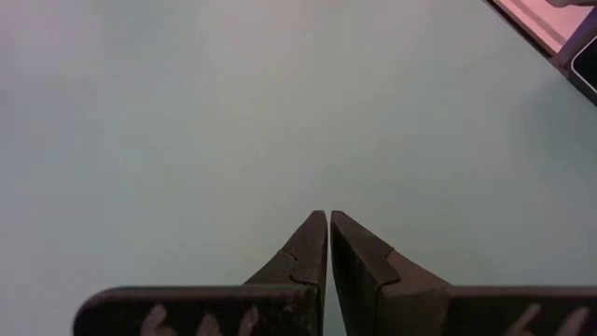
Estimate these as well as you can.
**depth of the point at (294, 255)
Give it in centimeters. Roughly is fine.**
7 centimeters

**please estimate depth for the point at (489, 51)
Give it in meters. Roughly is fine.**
0.21 meters

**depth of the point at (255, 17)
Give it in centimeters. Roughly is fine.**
21 centimeters

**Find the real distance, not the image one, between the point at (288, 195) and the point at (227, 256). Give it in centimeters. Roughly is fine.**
4 centimeters

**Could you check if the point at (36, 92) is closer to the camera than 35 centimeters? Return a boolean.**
True

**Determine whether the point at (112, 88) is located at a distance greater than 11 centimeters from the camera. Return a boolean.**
True

